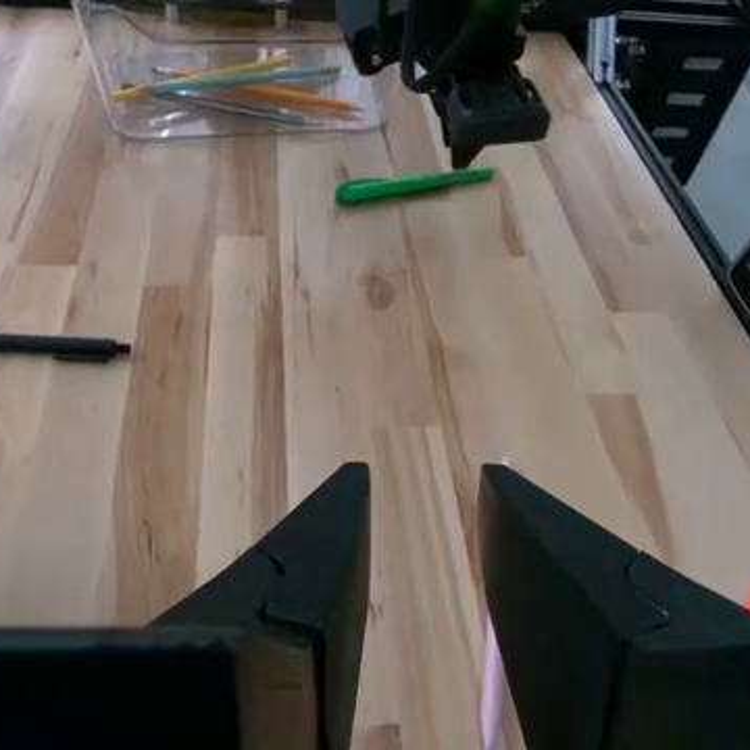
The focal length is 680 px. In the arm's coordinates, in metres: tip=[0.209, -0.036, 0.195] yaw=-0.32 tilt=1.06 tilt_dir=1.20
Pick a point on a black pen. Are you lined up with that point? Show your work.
Black pen: at (65, 346)
Going straight down, the gripper lands: below the image
Offset right in the image ≈ -0.174 m
Offset up in the image ≈ 0.214 m
Image right, in the arm's axes = (cos(yaw), sin(yaw)) = (cos(-0.32), sin(-0.32)) = (0.949, -0.315)
Image up, in the arm's axes = (-sin(yaw), cos(yaw)) = (0.315, 0.949)
Move = offset right · image right + offset up · image up = -0.174 · (0.949, -0.315) + 0.214 · (0.315, 0.949) = (-0.098, 0.258) m
Target = tip + move = (0.209, -0.036) + (-0.098, 0.258) = (0.111, 0.222) m
Distance to move = √((-0.098)² + 0.258²) = 0.276 m
Lined up (within 0.02 m)? 0.276 ≥ 0.02, so no
